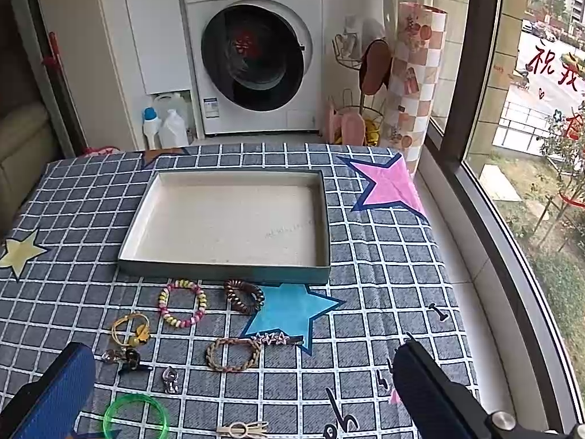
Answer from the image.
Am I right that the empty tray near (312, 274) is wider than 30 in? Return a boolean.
false
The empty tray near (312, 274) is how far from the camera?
about 18 in
